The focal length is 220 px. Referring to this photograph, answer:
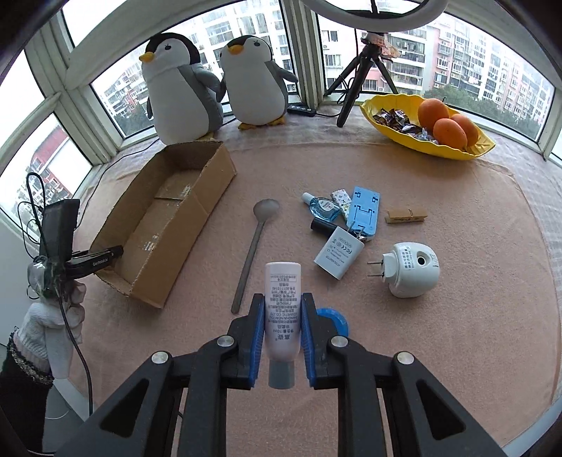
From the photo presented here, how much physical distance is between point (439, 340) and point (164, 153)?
531 millimetres

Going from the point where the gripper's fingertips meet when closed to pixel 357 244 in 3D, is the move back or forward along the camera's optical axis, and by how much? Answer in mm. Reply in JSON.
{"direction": "forward", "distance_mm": 87}

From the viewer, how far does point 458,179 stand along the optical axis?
27.4cm

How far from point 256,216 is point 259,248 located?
4.6 centimetres

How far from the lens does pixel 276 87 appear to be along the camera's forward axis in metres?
0.353

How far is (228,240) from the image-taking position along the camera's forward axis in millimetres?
288

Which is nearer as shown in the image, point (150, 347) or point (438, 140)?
point (150, 347)

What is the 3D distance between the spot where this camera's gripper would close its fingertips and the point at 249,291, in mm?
126

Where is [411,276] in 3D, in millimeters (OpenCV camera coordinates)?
(121, 30, 175)

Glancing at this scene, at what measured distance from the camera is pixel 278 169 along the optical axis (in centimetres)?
34.3

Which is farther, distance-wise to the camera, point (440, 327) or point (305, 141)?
point (305, 141)

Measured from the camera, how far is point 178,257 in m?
0.263

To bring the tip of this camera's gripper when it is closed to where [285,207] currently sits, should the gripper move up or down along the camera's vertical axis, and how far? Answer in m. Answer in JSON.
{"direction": "up", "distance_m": 0.088}

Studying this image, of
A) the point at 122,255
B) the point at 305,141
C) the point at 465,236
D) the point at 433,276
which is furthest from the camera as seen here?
the point at 305,141

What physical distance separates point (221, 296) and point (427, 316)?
0.797 ft

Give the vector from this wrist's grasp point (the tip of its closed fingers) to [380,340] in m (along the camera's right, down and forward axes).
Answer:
(0.101, 0.063, 0.065)

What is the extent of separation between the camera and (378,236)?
25.3cm

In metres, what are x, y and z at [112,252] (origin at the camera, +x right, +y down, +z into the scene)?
(-0.276, 0.013, 0.273)

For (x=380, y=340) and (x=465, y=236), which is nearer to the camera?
(x=380, y=340)

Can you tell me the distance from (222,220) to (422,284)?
10.64 inches

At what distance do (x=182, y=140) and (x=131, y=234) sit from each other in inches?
9.94

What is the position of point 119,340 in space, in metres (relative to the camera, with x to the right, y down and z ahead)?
(-0.245, 0.145, 0.235)

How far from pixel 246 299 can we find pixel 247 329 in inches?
6.35

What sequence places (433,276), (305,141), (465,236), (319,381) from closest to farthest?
(319,381)
(433,276)
(465,236)
(305,141)

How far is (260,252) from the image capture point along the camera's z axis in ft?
0.886

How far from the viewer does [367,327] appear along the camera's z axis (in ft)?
0.667

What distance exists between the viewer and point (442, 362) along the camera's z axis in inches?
6.38
